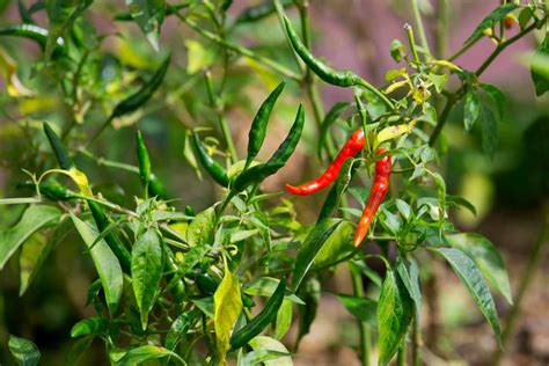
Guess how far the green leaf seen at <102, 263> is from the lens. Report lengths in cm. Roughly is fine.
87

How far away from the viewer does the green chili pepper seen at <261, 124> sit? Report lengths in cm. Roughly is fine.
87

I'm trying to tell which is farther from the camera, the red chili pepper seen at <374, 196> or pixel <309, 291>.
pixel <309, 291>

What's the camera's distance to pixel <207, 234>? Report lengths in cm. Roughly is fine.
87

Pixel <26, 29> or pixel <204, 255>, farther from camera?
pixel <26, 29>

